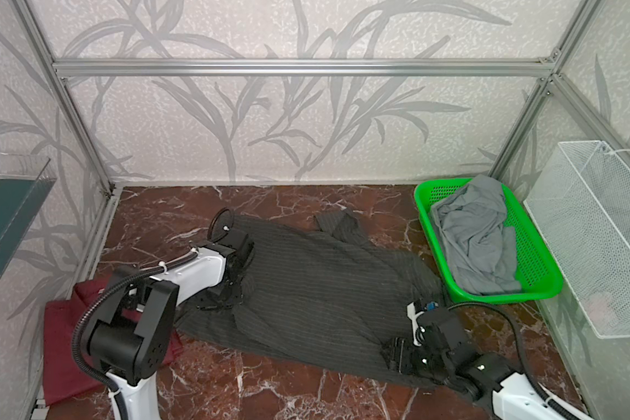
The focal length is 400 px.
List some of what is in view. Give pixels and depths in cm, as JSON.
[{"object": "green plastic basket", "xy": [540, 275], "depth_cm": 97.1}, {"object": "aluminium cage frame", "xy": [62, 70], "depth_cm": 96.4}]
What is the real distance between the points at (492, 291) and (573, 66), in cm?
56.2
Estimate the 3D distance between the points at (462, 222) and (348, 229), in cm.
31.3
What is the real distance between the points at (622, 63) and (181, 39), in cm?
93.8
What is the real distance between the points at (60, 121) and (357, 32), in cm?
77.9
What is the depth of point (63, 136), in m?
1.060
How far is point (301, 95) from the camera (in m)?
1.062
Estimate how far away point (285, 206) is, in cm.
119.8
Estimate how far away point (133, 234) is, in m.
1.131
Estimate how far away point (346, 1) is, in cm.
88.5
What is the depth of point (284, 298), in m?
0.988
